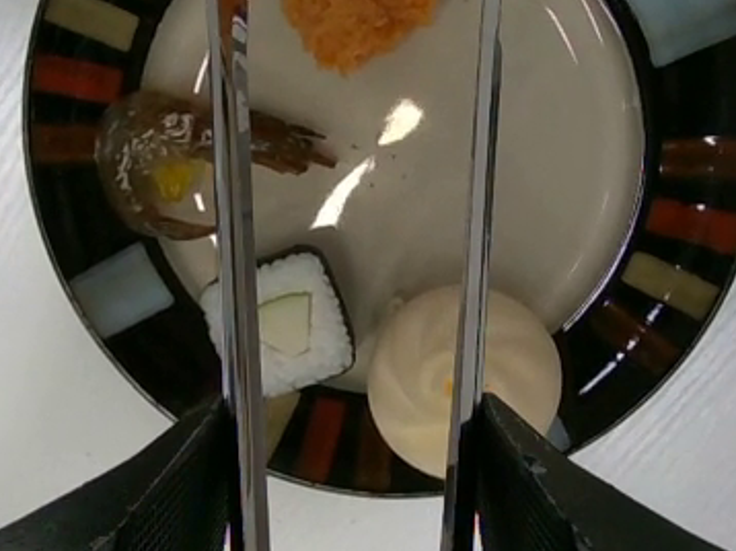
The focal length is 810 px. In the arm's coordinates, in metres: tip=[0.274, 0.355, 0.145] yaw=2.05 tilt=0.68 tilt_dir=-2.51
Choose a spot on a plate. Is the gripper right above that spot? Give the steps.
Plate: pixel (632, 138)
Spot straight below the gripper: (399, 284)
Gap right in the image ≈ 0.070 m
Gap up in the image ≈ 0.048 m
Image right, in the arm's axes = (cos(yaw), sin(yaw)) = (cos(2.05), sin(2.05)) = (-0.461, 0.887)
Image up, in the arm's axes = (-sin(yaw), cos(yaw)) = (-0.887, -0.461)
Move = gap right × image right + gap up × image up = 0.070 × (-0.461, 0.887) + 0.048 × (-0.887, -0.461) = (-0.075, 0.040) m
Target = tip + move = (0.274, 0.355) + (-0.075, 0.040) = (0.199, 0.395) m
Distance to move = √((-0.075)² + 0.040²) = 0.085 m
Lined up (within 0.02 m)? 0.085 ≥ 0.02, so no
